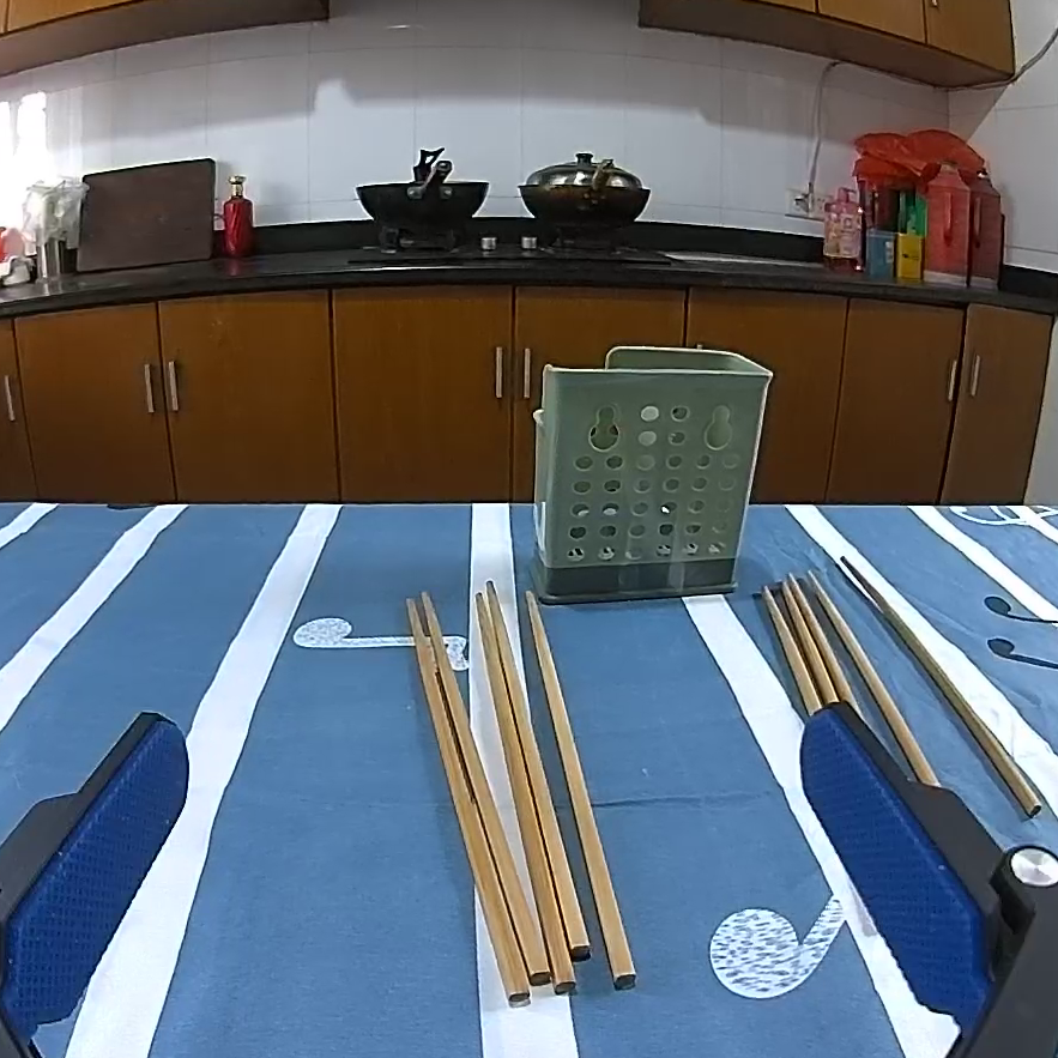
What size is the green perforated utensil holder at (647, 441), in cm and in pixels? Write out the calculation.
Real size ~ 15.4 cm
Edge pixels: (653, 348), (653, 596)
Apparent size = 596 - 348 = 248 px
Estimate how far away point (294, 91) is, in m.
1.768
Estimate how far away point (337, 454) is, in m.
1.568
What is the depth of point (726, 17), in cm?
161.2
